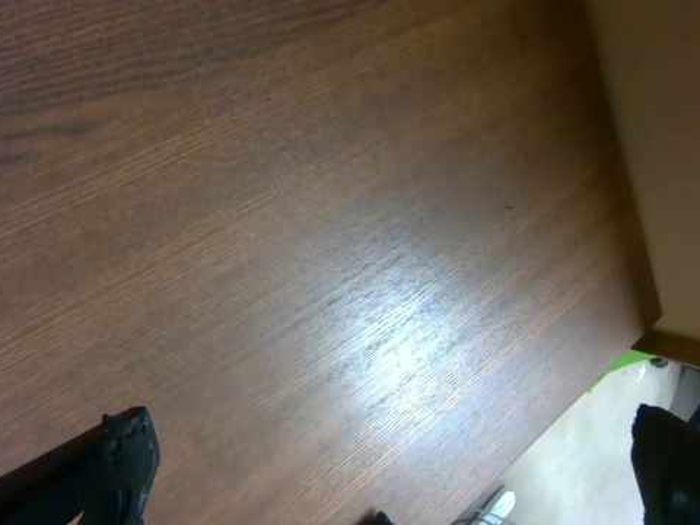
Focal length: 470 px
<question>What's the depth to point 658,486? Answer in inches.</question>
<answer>3.2 in.</answer>
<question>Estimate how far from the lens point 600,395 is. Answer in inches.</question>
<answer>57.9 in.</answer>
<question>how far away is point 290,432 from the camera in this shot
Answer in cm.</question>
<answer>31.6 cm.</answer>
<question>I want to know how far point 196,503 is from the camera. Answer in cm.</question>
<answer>29.5 cm.</answer>
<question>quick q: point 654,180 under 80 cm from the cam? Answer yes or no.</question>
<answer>Yes.</answer>
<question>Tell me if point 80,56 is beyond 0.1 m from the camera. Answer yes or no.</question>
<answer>Yes.</answer>
